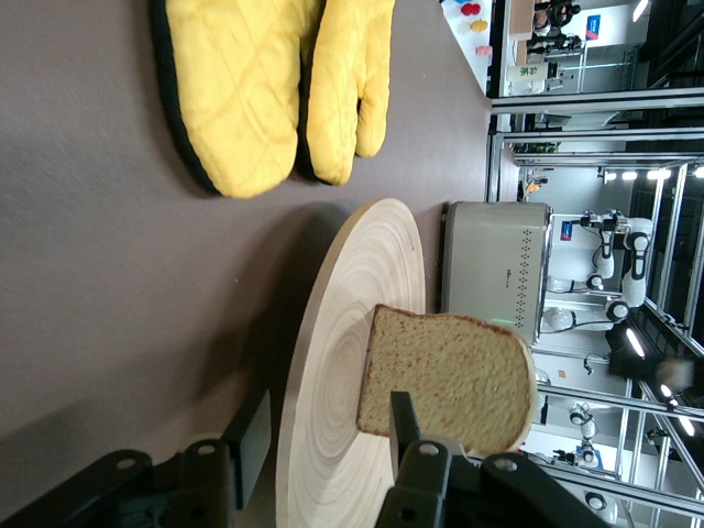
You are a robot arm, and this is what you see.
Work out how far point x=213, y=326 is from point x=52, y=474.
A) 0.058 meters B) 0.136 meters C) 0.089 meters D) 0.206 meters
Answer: C
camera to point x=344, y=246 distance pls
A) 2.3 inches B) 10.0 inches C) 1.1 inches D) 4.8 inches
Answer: B
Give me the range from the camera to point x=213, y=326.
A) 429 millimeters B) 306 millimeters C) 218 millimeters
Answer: C
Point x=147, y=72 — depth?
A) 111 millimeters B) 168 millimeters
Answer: B
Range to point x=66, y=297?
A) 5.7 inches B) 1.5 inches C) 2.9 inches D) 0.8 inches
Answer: A
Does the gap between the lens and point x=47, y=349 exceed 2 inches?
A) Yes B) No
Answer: A
